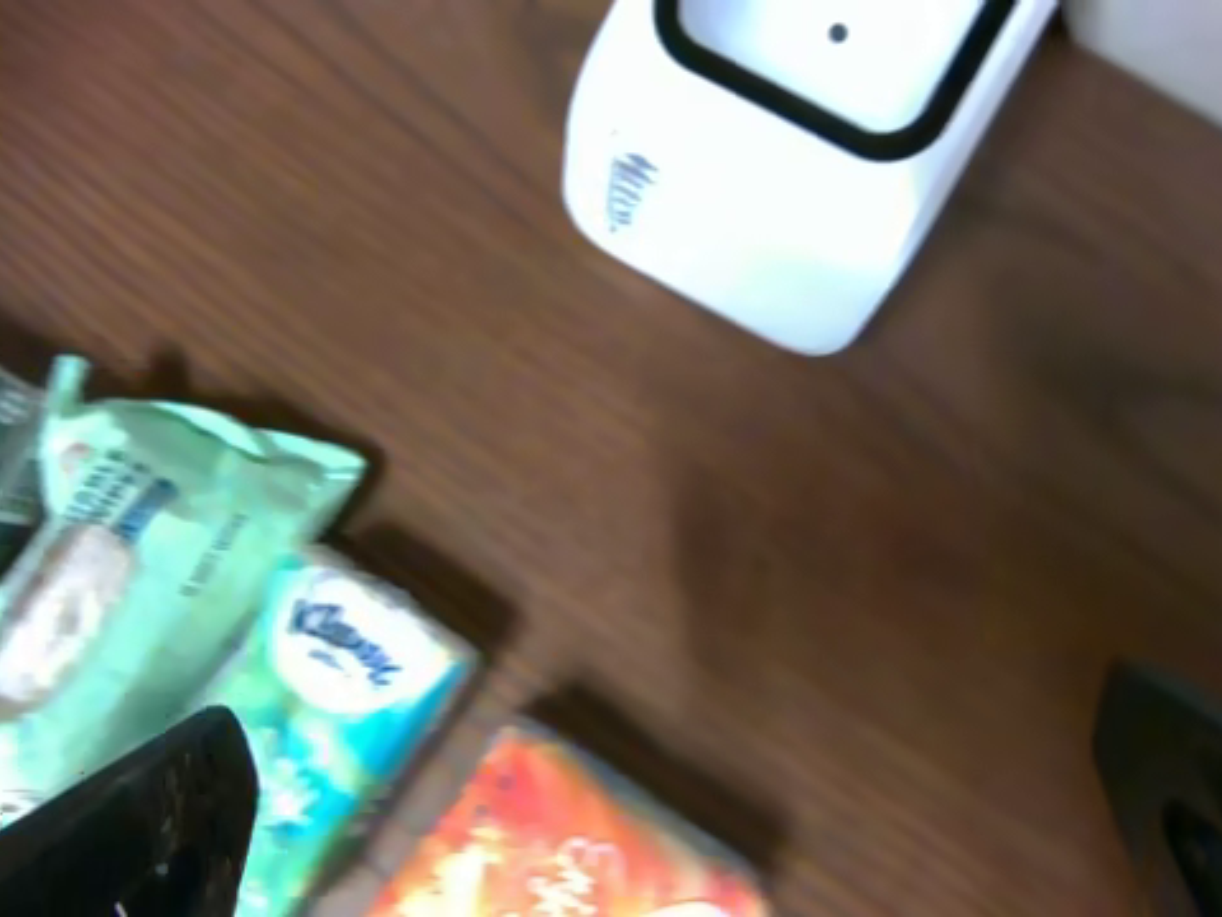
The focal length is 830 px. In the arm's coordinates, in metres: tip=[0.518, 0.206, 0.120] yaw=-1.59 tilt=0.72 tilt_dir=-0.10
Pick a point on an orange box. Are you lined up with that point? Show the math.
Orange box: pixel (581, 854)
Where the gripper would land if it went straight down: (614, 727)
Offset right in the image ≈ -0.007 m
Offset up in the image ≈ -0.026 m
Image right, in the arm's axes = (cos(yaw), sin(yaw)) = (cos(-1.59), sin(-1.59)) = (-0.019, -1.000)
Image up, in the arm's axes = (-sin(yaw), cos(yaw)) = (1.000, -0.019)
Move = offset right × image right + offset up × image up = -0.007 × (-0.019, -1.000) + (-0.026) × (1.000, -0.019) = (-0.026, 0.007) m
Goal = tip + move = (0.518, 0.206) + (-0.026, 0.007) = (0.492, 0.213) m
Length of the move = √((-0.026)² + 0.007²) = 0.027 m
Lined up (within 0.02 m)? 0.027 ≥ 0.02, so no
